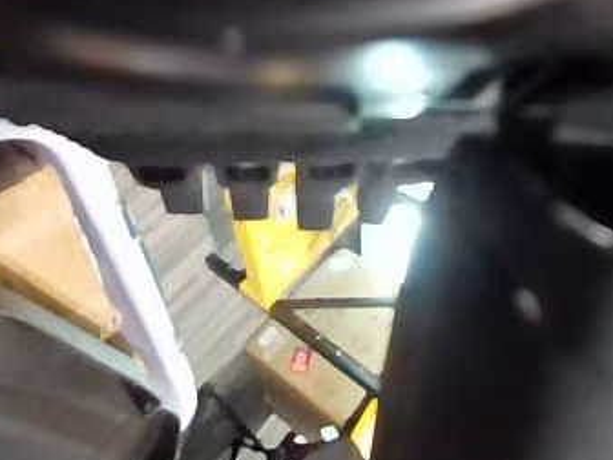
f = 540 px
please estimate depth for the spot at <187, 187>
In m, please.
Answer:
0.098 m
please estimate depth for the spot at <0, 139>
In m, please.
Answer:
0.258 m
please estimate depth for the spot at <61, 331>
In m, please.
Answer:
0.287 m
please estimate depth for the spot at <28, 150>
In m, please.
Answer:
0.276 m
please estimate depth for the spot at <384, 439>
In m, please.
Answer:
0.067 m
